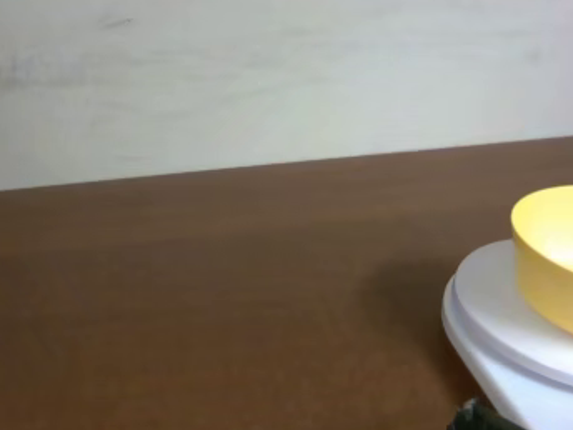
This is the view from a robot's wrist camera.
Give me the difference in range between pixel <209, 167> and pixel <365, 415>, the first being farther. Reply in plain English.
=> The offset in depth of pixel <209, 167> relative to pixel <365, 415> is 312mm.
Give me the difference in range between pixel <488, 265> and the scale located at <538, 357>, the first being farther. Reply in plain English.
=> The offset in depth of pixel <488, 265> relative to the scale located at <538, 357> is 73mm.
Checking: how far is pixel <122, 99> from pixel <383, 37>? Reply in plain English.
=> The Euclidean distance from pixel <122, 99> to pixel <383, 37> measures 284mm.
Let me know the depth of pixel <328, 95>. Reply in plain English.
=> The range from the camera to pixel <328, 95> is 613mm.
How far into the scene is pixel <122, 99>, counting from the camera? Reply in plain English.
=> The distance between the lens and pixel <122, 99> is 570mm.
